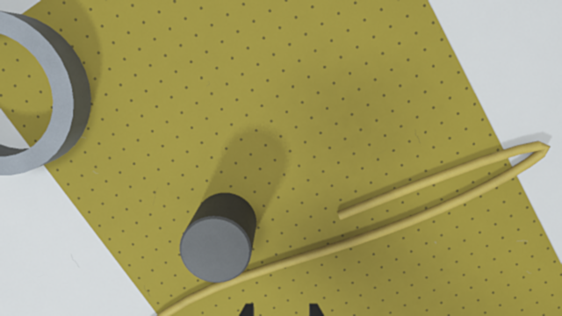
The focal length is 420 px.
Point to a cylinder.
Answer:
[219,238]

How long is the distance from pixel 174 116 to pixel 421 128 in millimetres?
164

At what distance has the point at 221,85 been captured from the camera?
27.7cm

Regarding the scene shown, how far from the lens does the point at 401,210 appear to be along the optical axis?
29.5 centimetres

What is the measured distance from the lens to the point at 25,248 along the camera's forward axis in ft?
1.005

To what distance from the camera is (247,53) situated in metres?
0.272

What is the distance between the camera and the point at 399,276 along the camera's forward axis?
30.7cm

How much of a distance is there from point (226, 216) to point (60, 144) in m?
0.114

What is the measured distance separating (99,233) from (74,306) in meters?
0.065

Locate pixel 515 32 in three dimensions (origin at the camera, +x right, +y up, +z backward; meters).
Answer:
(0.148, 0.079, -0.268)

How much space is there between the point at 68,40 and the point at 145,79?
5.4 centimetres

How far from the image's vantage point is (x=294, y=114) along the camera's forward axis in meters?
0.281

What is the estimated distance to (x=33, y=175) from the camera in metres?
0.294

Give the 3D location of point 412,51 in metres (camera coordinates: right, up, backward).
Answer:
(0.084, 0.068, -0.270)

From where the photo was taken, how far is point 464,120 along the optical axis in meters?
0.280

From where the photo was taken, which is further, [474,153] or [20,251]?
[20,251]

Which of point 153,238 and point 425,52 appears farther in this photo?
point 153,238

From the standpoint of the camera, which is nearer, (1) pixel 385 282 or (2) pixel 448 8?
(2) pixel 448 8
